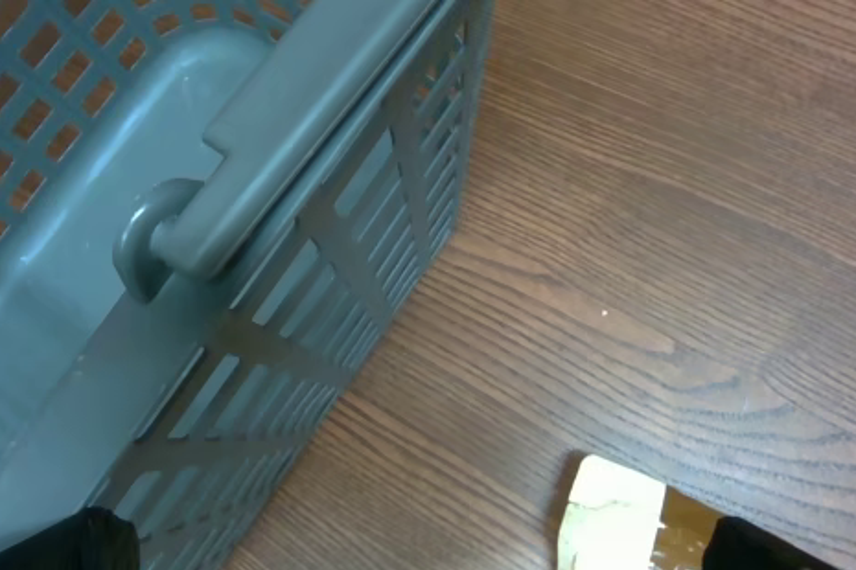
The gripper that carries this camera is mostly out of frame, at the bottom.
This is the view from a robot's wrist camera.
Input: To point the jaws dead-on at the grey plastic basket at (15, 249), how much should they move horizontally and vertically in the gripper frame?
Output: 25.1 cm to the left / 4.6 cm down.
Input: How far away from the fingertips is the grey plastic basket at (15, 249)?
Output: 38.5 cm.
